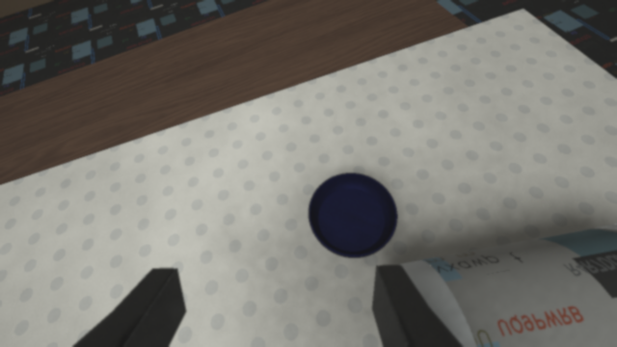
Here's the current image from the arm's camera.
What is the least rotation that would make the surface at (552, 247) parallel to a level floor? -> 54 deg
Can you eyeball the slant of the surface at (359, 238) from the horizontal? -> 0 deg
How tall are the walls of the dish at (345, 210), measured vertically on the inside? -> 0.5 inches
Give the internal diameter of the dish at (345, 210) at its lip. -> 2.0 inches
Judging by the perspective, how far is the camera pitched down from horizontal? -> 62 deg
